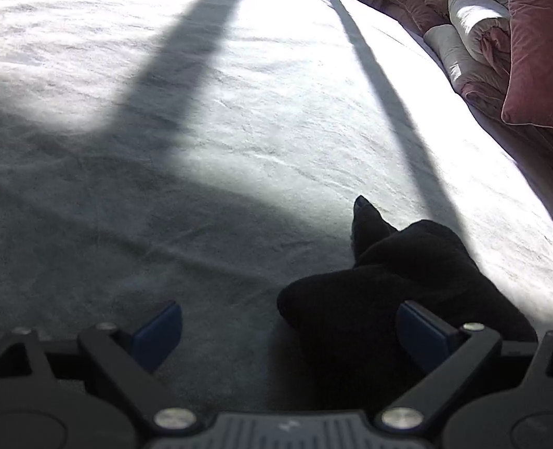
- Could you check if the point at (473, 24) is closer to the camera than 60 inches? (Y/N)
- Y
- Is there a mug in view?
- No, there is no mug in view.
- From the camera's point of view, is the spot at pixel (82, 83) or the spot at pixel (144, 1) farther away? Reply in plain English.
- The spot at pixel (144, 1), it's more distant.
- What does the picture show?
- A gripper is over a light grey sheet-like surface with a crumpled black cloth item on it, with folded bedding and a reddish pillow at the top right.
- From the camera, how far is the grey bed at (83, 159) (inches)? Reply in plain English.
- About 8.2 inches.
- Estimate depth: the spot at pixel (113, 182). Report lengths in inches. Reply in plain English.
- About 8.1 inches from the camera.
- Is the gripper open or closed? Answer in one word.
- Open
